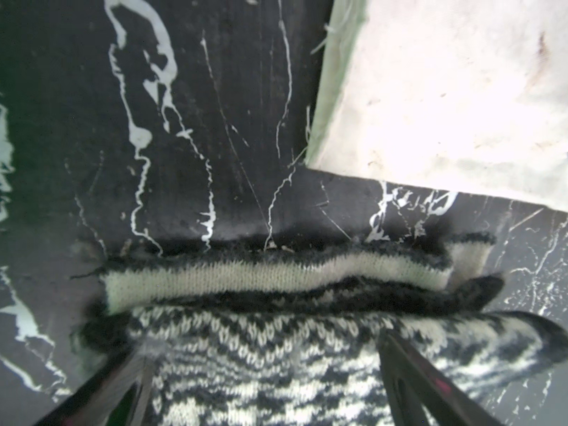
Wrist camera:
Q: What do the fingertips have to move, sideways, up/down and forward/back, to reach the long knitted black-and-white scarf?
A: left by 5 mm, then up by 14 mm, then back by 4 mm
